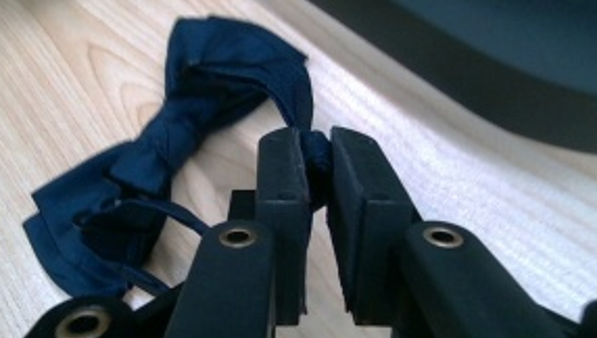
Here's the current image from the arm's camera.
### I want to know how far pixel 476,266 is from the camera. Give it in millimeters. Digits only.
65

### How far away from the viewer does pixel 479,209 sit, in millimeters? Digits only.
144

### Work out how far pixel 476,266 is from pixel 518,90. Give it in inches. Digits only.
3.5

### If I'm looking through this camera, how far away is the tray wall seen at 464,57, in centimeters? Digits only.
14.0

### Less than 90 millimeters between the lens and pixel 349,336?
No.

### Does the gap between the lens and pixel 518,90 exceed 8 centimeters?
Yes.

